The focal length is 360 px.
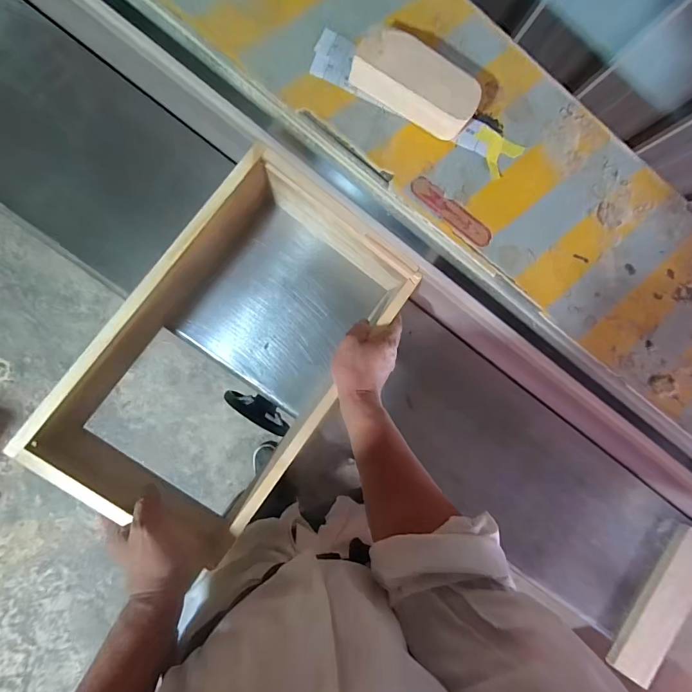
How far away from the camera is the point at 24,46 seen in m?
0.513

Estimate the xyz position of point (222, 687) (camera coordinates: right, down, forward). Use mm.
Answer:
(-90, 249, 266)

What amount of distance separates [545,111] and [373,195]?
0.696ft

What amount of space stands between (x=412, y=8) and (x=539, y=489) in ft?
2.242

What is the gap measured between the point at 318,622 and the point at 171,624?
186 millimetres

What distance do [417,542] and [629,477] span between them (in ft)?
1.773

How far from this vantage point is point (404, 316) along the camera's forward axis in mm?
585

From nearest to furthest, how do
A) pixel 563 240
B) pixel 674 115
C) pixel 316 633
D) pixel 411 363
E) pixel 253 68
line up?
pixel 316 633 → pixel 253 68 → pixel 563 240 → pixel 411 363 → pixel 674 115

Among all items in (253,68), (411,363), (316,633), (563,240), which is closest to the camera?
(316,633)

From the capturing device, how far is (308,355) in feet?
1.837

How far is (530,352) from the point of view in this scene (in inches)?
18.91

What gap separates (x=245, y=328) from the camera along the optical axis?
21.45 inches

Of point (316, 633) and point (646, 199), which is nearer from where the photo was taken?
point (316, 633)

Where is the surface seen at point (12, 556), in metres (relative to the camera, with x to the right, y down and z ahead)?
(-1.118, 0.706, 1.220)

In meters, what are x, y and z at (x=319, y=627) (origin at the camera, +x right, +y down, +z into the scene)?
(-0.020, 0.218, 0.282)

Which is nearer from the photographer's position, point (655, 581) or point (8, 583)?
point (655, 581)

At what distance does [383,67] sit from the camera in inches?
13.10

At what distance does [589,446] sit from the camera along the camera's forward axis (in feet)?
2.010

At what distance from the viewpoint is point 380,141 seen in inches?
14.35

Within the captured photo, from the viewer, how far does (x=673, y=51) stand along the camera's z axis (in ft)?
2.699

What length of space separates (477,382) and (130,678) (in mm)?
542

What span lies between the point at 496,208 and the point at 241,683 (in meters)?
0.468

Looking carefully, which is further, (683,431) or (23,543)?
(23,543)
